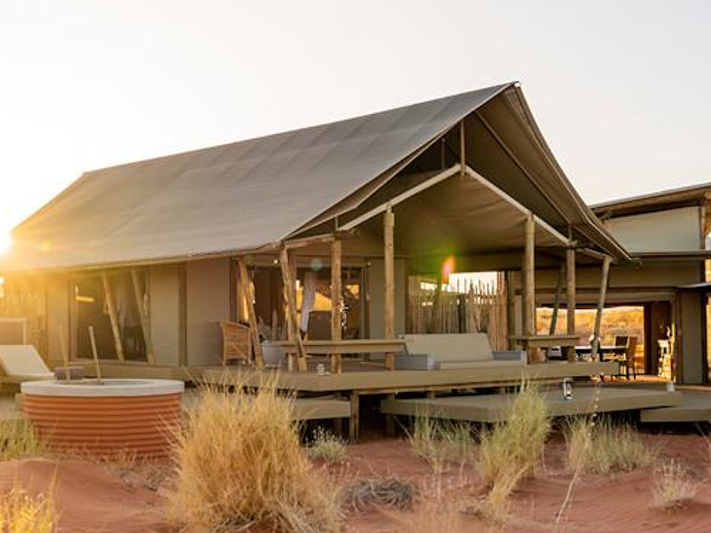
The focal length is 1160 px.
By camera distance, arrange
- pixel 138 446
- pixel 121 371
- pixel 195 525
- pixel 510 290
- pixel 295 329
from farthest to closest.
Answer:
pixel 510 290
pixel 121 371
pixel 295 329
pixel 138 446
pixel 195 525

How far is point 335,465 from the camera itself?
10.8m

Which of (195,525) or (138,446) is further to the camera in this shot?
(138,446)

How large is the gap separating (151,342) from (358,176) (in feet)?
12.9

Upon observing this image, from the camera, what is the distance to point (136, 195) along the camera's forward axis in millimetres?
17965

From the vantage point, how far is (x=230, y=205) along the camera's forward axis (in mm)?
15126

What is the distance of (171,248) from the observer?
13.9 m

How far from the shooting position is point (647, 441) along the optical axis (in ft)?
45.2

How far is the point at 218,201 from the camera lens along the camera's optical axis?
1563 centimetres

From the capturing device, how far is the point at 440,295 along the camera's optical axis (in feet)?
62.8

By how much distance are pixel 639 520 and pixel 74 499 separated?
152 inches

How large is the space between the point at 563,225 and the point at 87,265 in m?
6.73

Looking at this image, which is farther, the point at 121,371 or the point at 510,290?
the point at 510,290

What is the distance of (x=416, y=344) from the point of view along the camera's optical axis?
1439 centimetres

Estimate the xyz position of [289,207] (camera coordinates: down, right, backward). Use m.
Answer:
(-0.70, -0.78, -13.68)

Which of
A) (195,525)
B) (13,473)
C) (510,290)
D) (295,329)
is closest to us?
(195,525)

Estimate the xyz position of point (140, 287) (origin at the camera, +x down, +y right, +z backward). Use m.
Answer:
(0.28, -2.95, -15.76)

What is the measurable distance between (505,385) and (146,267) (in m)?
4.95

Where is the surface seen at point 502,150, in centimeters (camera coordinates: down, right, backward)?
(-153, 190, -1562)

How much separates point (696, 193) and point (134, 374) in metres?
9.66

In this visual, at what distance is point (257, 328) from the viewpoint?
556 inches

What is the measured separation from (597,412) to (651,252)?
614cm

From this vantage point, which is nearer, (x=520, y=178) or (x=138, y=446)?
(x=138, y=446)
